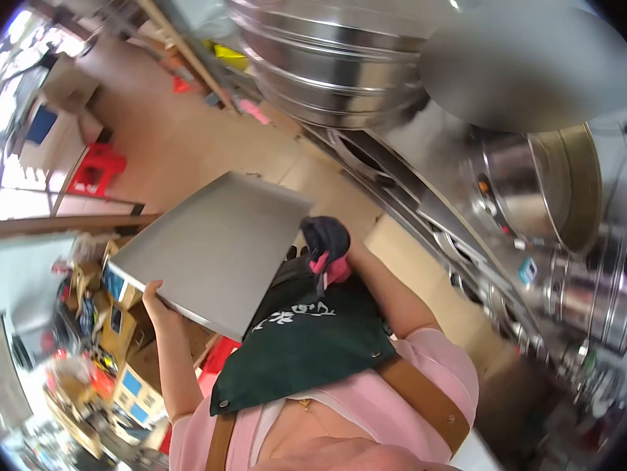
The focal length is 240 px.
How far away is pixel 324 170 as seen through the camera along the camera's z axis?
130.2 centimetres

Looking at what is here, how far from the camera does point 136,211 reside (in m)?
1.233

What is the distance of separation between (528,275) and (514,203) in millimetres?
371

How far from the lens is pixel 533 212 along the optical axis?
426 mm

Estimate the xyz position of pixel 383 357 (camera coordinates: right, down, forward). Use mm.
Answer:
(75, 128, 224)

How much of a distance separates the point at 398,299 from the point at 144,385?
92.0 centimetres

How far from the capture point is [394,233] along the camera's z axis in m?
1.451

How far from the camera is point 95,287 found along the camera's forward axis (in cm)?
72.1

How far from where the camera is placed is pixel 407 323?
1.320ft

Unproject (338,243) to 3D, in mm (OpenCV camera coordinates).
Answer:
(41, 13, 393)

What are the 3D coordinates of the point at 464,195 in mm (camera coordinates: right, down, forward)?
(476, -129, 645)

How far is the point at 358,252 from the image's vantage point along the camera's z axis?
41.7cm

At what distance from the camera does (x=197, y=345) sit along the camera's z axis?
39.17 inches

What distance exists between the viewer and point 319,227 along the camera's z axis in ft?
1.298
